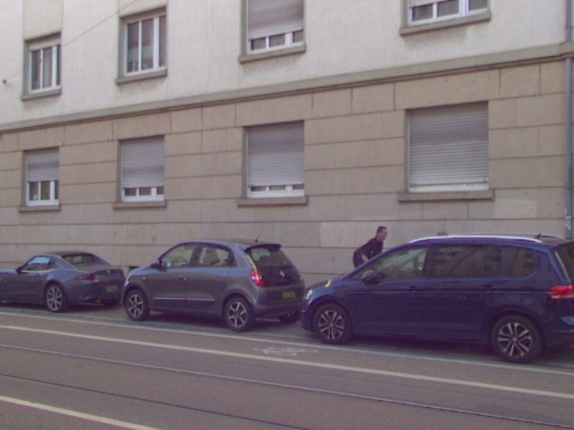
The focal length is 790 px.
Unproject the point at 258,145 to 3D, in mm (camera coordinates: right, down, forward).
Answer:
(-674, -1550, 18144)

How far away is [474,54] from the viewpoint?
49.5 ft

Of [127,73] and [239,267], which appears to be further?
[127,73]

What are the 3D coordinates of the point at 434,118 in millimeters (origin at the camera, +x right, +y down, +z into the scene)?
(2875, -1853, 15688)

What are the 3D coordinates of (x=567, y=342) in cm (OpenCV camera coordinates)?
(352, 157, 1020)

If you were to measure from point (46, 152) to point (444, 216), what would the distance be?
40.8 feet

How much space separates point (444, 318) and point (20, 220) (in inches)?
610

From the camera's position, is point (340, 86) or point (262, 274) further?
point (340, 86)

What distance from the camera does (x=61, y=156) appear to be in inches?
858

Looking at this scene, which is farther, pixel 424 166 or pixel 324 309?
pixel 424 166

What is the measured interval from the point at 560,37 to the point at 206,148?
8.27m

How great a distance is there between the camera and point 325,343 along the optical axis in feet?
39.4

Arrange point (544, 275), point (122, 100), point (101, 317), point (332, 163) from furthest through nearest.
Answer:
1. point (122, 100)
2. point (332, 163)
3. point (101, 317)
4. point (544, 275)

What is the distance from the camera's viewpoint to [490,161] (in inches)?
588

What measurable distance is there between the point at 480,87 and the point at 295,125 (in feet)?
14.0

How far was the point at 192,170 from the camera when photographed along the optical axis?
19.0 meters

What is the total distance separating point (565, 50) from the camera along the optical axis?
45.7 feet

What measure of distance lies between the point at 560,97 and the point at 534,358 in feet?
18.3

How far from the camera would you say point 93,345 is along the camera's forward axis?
1087 cm

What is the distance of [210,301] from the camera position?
1362cm

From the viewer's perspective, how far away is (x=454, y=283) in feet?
35.8

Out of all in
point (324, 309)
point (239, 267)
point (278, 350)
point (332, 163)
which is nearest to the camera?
point (278, 350)

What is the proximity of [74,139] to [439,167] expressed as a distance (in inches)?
422
